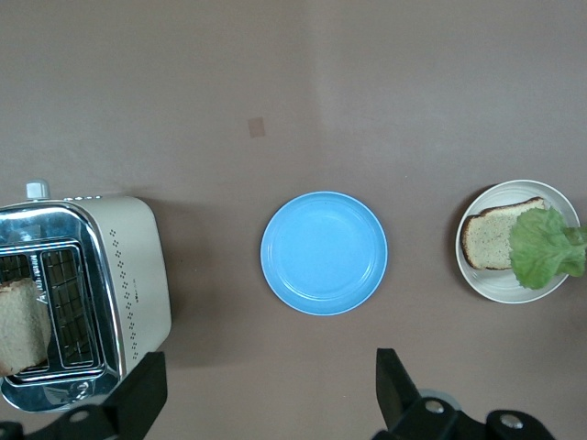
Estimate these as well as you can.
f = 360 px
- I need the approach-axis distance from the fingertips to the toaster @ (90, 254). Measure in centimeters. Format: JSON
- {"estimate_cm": 23.4}
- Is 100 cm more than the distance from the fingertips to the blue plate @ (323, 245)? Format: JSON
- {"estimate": true}
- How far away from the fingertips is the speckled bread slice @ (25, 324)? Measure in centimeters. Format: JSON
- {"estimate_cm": 38.8}
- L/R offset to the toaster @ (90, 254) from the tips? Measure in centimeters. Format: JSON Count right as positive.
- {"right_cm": -22.2}
